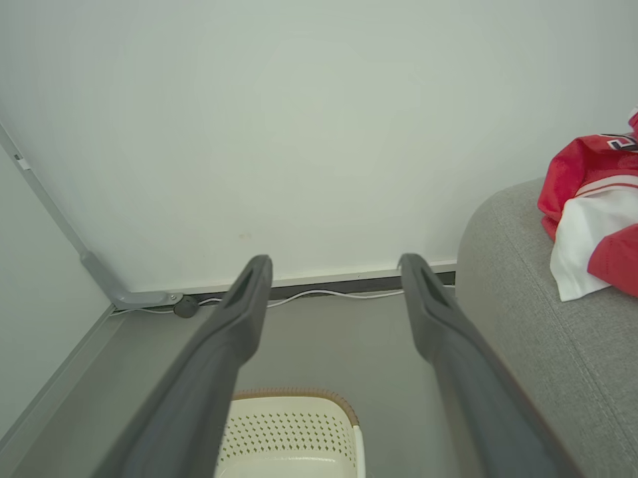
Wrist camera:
Q1. Now determine: the spot at pixel x=368, y=419 or the spot at pixel x=367, y=223, which is farther from the camera?
A1. The spot at pixel x=367, y=223.

Q2. Depth-wise, which is further back, the spot at pixel x=238, y=69 or the spot at pixel x=619, y=284?
A2. The spot at pixel x=238, y=69.

Q3. Please report the distance between the lens and the spot at pixel x=4, y=370.
A3. 58.4 cm.

Q4. Work out how far the spot at pixel x=368, y=419 is from the spot at pixel x=619, y=284.
A4. 41.4 cm.

Q5. which one is more distant the spot at pixel x=123, y=320 or the spot at pixel x=440, y=322
A5. The spot at pixel x=123, y=320.

Q6. Next, the distance between the spot at pixel x=440, y=322 and the spot at pixel x=238, y=69.
A6. 56.7 cm.

